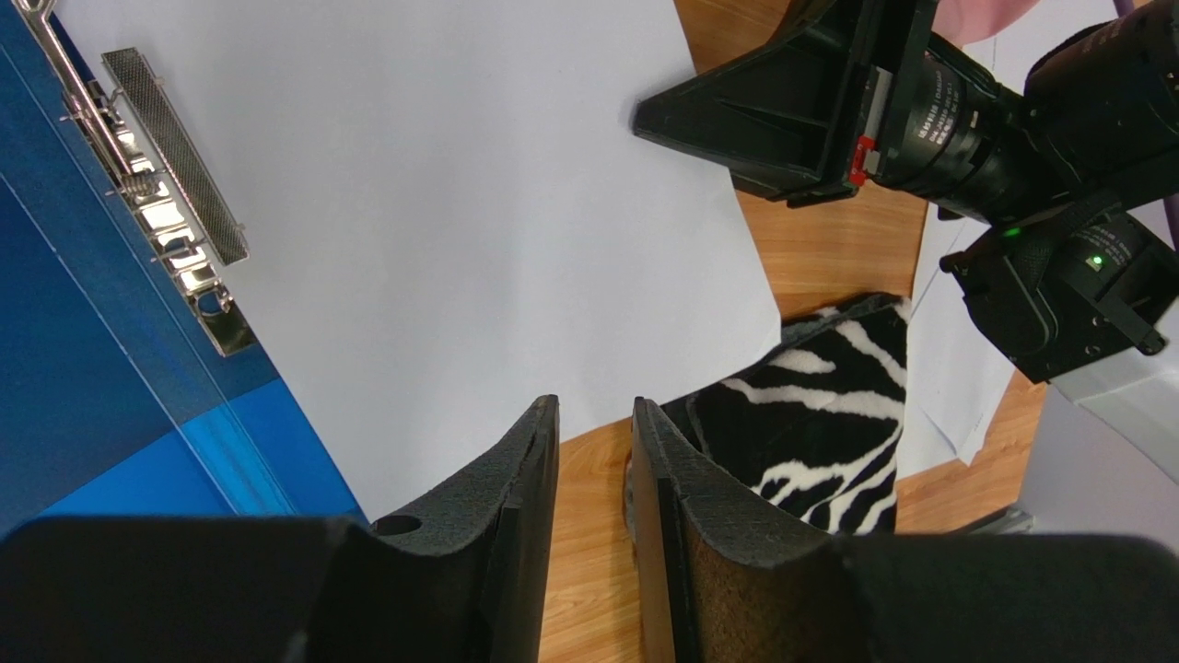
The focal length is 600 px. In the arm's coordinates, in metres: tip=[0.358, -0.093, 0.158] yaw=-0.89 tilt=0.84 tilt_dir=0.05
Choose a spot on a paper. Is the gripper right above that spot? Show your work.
Paper: pixel (501, 261)
Spot straight below the gripper: (419, 316)
Gap right in the picture ≈ 0.040 m
Gap up in the picture ≈ 0.023 m
Picture right, in the arm's axes = (cos(yaw), sin(yaw)) = (cos(-0.89), sin(-0.89)) = (0.629, -0.777)
Picture up, in the arm's axes = (-sin(yaw), cos(yaw)) = (0.777, 0.629)
Move = gap right × picture right + gap up × picture up = 0.040 × (0.629, -0.777) + 0.023 × (0.777, 0.629) = (0.043, -0.017) m
New position = tip + move = (0.358, -0.093) + (0.043, -0.017) = (0.401, -0.110) m
Distance to move = √(0.043² + (-0.017)²) = 0.046 m
Lined up (within 0.02 m)? 0.046 ≥ 0.02, so no
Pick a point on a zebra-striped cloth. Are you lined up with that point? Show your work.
Zebra-striped cloth: pixel (796, 424)
Spot straight below the gripper: (419, 316)
Gap right in the picture ≈ 0.211 m
Gap up in the picture ≈ -0.081 m
Picture right, in the arm's axes = (cos(yaw), sin(yaw)) = (cos(-0.89), sin(-0.89)) = (0.629, -0.777)
Picture up, in the arm's axes = (-sin(yaw), cos(yaw)) = (0.777, 0.629)
Move = gap right × picture right + gap up × picture up = 0.211 × (0.629, -0.777) + (-0.081) × (0.777, 0.629) = (0.070, -0.215) m
New position = tip + move = (0.358, -0.093) + (0.070, -0.215) = (0.428, -0.308) m
Distance to move = √(0.070² + (-0.215)²) = 0.226 m
Lined up (within 0.02 m)? 0.226 ≥ 0.02, so no
